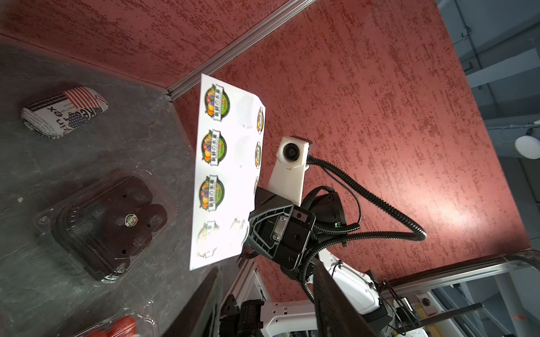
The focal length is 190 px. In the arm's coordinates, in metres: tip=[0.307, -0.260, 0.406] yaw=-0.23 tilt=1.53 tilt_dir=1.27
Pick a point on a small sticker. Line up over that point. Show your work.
Small sticker: pixel (211, 191)
Where the gripper would land: below the picture
Offset right in the picture: about -0.030 m
Offset up in the picture: about 0.048 m
Picture right, in the arm's axes = (cos(yaw), sin(yaw)) = (cos(-0.23), sin(-0.23)) = (0.974, -0.228)
Picture up, in the arm's axes = (-sin(yaw), cos(yaw)) = (0.228, 0.974)
Move = offset right * picture right + offset up * picture up = -0.030 * (0.974, -0.228) + 0.048 * (0.228, 0.974) = (-0.018, 0.054) m
Target = tip + move = (0.307, -0.260) + (-0.018, 0.054) = (0.289, -0.206) m
Length of the move = sqrt((-0.018)^2 + 0.054^2) = 0.057 m
Lined up already (within 0.02 m)? 0.057 >= 0.02, so no
